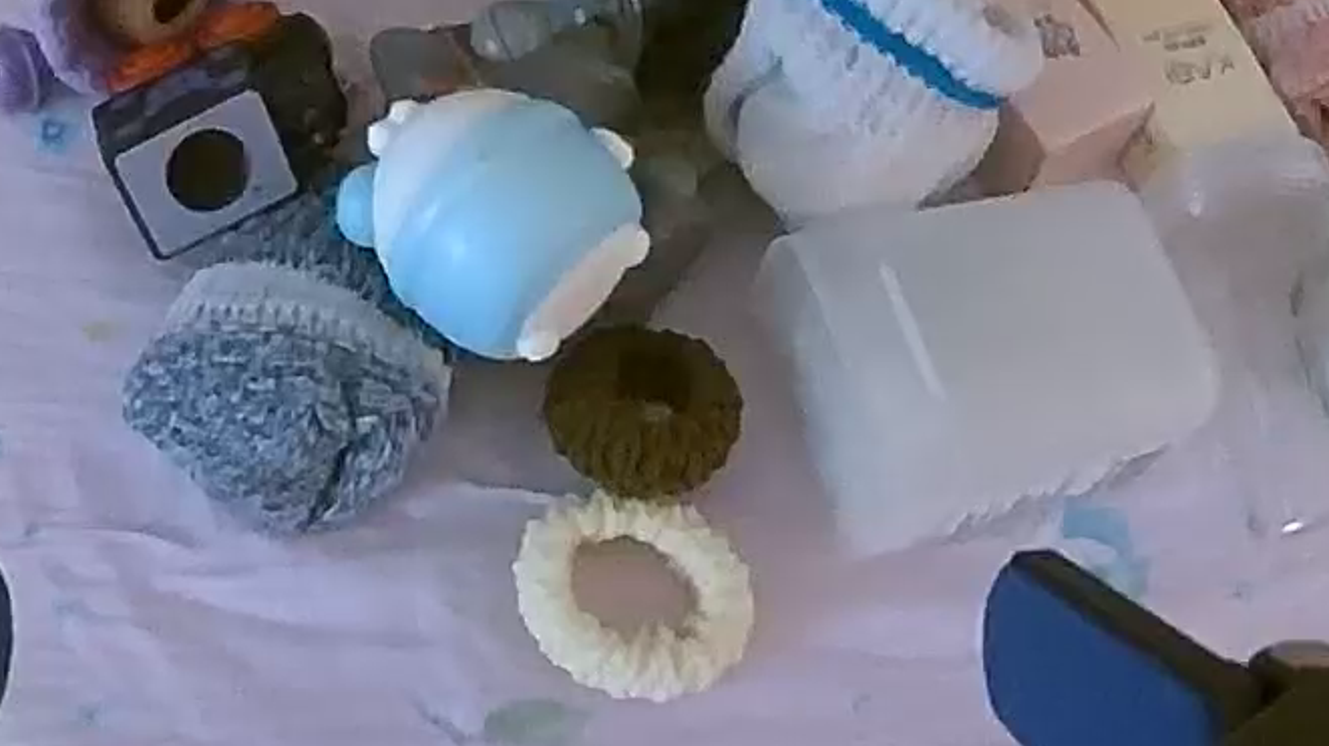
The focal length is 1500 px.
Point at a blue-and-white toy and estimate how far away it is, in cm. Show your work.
Position in the image: (499, 224)
Edges: (388, 111), (605, 303)
Apparent span = sqrt((605 - 388)**2 + (303 - 111)**2) = 290 px
Actual span ~ 5.3 cm
Depth = focal length * actual span / apparent span = 1500 * 5.3 / 290 = 27.4 cm
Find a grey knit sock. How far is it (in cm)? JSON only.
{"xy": [288, 395], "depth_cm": 26.1}
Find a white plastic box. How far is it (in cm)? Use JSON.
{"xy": [982, 364], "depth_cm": 28.0}
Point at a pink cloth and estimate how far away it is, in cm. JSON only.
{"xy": [1315, 11], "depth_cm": 35.2}
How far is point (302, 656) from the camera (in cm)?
27.6
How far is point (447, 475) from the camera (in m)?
0.299
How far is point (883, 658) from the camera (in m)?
0.285
